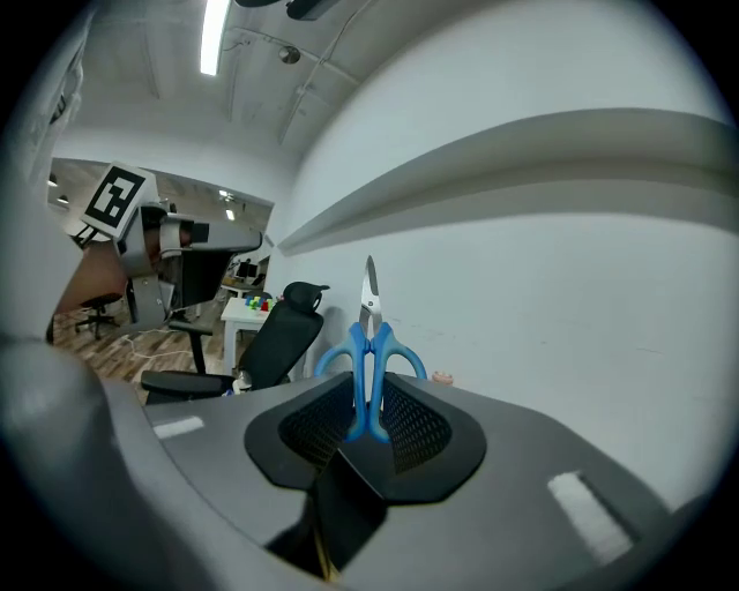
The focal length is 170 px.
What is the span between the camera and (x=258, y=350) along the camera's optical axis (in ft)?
2.413

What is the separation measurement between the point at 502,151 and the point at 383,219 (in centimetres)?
50.9

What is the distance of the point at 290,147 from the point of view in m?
1.992

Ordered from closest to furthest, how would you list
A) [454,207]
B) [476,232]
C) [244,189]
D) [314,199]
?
[476,232]
[454,207]
[314,199]
[244,189]

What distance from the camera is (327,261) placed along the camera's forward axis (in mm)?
1117

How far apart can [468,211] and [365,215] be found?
0.525 metres

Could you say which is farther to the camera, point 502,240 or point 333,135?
point 333,135

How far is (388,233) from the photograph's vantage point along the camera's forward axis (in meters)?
0.700

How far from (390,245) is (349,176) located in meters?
0.398

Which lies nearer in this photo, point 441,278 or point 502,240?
point 502,240

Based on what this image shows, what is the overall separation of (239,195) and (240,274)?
2.531m

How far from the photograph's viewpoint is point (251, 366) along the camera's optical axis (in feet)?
2.230

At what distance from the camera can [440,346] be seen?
47.2cm

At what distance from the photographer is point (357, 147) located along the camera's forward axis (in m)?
0.736

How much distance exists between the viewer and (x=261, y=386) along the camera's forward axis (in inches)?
22.60

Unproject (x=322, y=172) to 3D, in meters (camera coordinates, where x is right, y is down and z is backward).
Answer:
(-0.355, -0.832, -1.087)

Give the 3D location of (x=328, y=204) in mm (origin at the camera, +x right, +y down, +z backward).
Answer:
(-231, -442, -851)

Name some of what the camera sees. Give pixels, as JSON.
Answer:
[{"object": "scissors", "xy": [370, 358]}]
